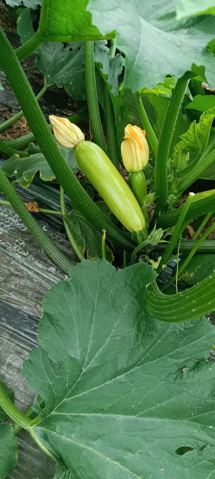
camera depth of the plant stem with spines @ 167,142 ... 75.3 centimetres.
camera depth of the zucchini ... 82.8 centimetres.
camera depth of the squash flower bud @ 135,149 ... 79.9 centimetres.
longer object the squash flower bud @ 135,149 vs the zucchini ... The zucchini.
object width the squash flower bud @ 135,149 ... 4.4 centimetres.
